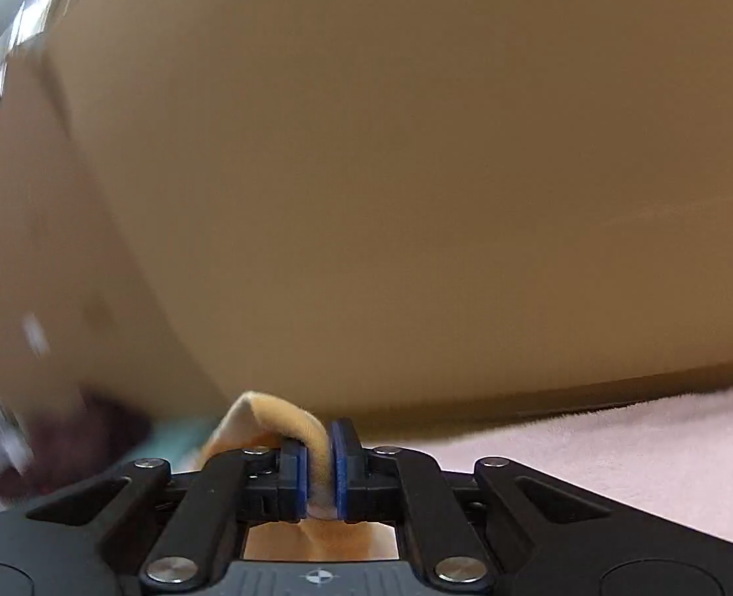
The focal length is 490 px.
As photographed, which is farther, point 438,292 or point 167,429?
point 167,429

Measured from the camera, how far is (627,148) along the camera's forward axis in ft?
0.840

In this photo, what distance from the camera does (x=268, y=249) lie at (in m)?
0.395

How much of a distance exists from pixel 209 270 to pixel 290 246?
0.097 meters

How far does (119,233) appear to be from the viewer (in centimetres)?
48.4

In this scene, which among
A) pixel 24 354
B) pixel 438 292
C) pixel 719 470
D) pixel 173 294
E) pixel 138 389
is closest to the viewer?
pixel 719 470

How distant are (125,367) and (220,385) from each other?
0.629 ft

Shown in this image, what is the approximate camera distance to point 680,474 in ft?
0.854

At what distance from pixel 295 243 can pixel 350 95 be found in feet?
0.418

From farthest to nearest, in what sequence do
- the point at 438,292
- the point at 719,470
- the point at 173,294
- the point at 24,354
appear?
1. the point at 24,354
2. the point at 173,294
3. the point at 438,292
4. the point at 719,470

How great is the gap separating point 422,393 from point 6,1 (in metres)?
1.877

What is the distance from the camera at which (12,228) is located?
0.568 meters

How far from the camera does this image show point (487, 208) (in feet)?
1.023

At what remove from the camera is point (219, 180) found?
14.93 inches

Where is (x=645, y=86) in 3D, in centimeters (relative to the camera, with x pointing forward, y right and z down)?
(23.3, 16.3, -12.1)

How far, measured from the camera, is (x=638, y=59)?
22.7cm

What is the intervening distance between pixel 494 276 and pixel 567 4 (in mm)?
186

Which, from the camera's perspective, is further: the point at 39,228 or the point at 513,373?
the point at 39,228

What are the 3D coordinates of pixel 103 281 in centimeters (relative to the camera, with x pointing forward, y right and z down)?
(53.9, -31.7, -2.1)

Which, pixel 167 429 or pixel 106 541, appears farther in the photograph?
pixel 167 429

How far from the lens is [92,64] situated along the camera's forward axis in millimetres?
373

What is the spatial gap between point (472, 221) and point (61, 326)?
620 mm

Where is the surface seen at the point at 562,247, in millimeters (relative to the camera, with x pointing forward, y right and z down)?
(305, 129, -33)
